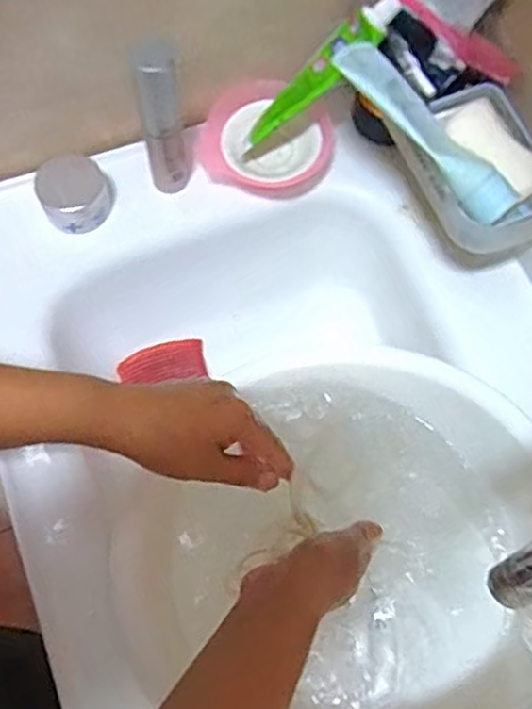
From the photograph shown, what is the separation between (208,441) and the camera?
42.5 cm

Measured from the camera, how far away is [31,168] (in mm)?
603

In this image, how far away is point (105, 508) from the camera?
53.0 cm

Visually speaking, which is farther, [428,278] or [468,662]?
[428,278]

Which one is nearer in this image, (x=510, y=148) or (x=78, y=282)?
(x=510, y=148)

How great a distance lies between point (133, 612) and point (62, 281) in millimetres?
289

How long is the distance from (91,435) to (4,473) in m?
0.154

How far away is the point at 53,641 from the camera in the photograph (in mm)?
479

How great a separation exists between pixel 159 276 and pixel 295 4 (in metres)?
0.261

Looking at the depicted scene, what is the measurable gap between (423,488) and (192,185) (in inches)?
13.52

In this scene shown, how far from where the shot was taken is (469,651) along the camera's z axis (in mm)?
534

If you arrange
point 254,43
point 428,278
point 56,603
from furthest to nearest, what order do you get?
point 428,278
point 254,43
point 56,603

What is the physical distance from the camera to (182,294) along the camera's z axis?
647 mm

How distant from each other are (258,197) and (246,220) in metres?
0.024

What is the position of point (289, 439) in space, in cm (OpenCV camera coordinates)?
(2.1, 7.7, 60.2)

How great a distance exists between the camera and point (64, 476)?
52.5 centimetres

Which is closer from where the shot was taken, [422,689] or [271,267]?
[422,689]

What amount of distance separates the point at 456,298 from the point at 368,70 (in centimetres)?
23.3

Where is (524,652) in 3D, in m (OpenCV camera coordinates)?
(0.202, 0.233, 0.519)

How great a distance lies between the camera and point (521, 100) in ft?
1.776

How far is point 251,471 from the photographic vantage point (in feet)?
1.484

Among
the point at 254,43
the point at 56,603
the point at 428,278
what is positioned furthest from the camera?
the point at 428,278

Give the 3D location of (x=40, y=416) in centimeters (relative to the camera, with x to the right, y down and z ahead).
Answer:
(-12.9, 3.5, 38.0)
